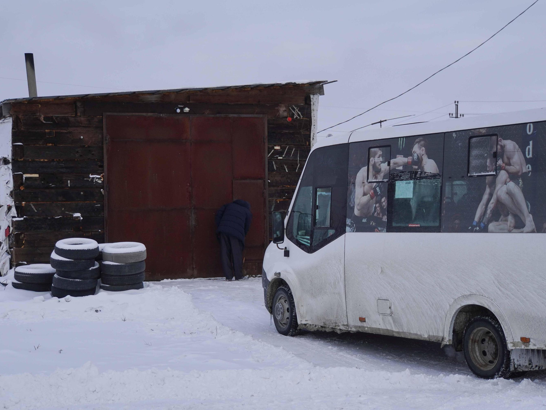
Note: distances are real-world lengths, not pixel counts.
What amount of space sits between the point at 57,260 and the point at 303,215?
15.4 feet

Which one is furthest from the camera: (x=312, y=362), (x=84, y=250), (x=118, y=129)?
(x=118, y=129)

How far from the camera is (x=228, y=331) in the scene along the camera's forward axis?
27.8ft

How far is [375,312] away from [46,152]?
8900mm

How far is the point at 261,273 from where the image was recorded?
14680mm

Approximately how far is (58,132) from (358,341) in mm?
8372

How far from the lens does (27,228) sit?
13.4 metres

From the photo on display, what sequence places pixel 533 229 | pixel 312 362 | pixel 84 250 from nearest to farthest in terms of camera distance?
pixel 533 229 → pixel 312 362 → pixel 84 250

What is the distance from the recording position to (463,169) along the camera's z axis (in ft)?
21.1

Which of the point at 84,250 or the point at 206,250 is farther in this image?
the point at 206,250

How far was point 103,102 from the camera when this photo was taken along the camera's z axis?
13956 mm

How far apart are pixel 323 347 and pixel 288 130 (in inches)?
313

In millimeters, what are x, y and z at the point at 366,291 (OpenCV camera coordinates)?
(1084, 1010, 7468)

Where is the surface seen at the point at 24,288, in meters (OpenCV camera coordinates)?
(-4.36, 1.47, 11.27)

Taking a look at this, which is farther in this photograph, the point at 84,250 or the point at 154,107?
the point at 154,107

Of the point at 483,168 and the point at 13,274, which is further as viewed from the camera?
the point at 13,274

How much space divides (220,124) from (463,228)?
9128 millimetres

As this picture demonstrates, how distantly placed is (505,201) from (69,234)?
9991 millimetres

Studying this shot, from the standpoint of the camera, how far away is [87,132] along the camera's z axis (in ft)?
45.4

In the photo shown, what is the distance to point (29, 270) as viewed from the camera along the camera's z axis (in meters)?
11.3

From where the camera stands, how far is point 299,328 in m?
8.67

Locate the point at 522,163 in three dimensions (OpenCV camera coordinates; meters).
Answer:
(2.31, -0.39, 5.93)

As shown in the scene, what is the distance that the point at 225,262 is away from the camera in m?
14.3
